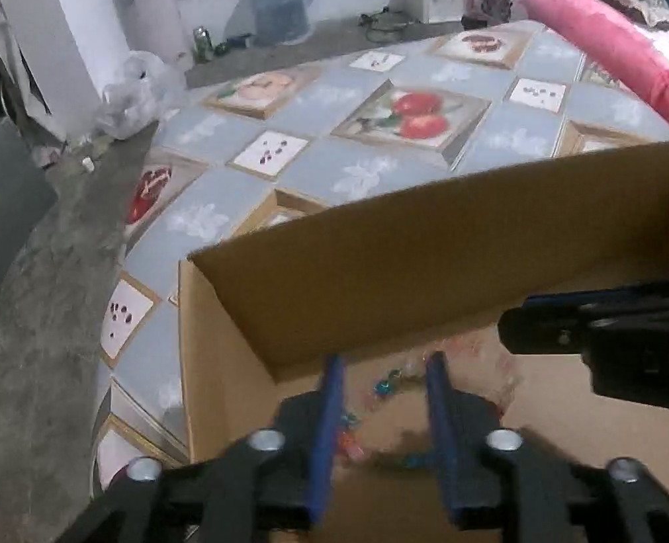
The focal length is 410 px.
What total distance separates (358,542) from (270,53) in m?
1.927

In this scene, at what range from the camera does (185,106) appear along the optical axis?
473mm

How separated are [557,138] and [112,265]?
1074 mm

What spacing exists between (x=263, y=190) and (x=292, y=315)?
175mm

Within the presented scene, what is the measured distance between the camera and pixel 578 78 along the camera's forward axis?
0.373m

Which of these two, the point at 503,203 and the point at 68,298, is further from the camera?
the point at 68,298

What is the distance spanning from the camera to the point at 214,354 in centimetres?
15.5

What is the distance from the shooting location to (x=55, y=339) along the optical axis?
2.926 ft

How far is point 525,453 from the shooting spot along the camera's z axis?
6.9 centimetres

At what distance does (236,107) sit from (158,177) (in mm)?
130

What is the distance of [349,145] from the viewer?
0.365 meters

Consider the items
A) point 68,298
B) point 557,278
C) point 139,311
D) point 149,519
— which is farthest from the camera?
point 68,298

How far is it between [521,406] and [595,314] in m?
0.117

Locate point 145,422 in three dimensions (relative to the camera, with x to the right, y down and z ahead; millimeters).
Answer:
(-128, 98, 235)

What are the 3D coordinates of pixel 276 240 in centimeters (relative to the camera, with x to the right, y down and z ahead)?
(-2.4, -1.3, 16.4)

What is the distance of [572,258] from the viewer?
0.220 meters

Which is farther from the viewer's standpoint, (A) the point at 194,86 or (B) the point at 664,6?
(A) the point at 194,86

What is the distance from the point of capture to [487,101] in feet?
1.249

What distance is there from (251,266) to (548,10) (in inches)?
26.49

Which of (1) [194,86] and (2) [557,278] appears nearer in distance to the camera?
(2) [557,278]

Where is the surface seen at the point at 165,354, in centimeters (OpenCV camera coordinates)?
(-12.0, 5.7, 26.4)

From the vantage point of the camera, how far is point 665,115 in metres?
0.333

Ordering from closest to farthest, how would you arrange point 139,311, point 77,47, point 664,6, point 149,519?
point 149,519, point 139,311, point 664,6, point 77,47
